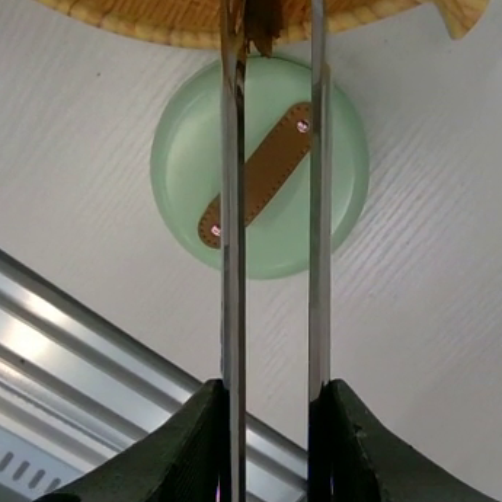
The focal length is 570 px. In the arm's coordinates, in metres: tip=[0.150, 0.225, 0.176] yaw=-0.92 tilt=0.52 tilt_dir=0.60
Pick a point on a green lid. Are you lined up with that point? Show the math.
Green lid: at (186, 146)
Where the gripper would land: (268, 247)
Error right in the picture ≈ -0.038 m
Error up in the picture ≈ 0.048 m
Picture right, in the arm's axes = (cos(yaw), sin(yaw)) = (cos(-0.92), sin(-0.92)) = (0.606, -0.796)
Picture up, in the arm's axes = (-sin(yaw), cos(yaw)) = (0.796, 0.606)
Move = error right · picture right + error up · picture up = -0.038 · (0.606, -0.796) + 0.048 · (0.796, 0.606) = (0.015, 0.059) m
Goal = tip + move = (0.150, 0.225) + (0.015, 0.059) = (0.165, 0.284) m
Length of the move = √(0.015² + 0.059²) = 0.061 m
Lined up (within 0.02 m)? 0.061 ≥ 0.02, so no
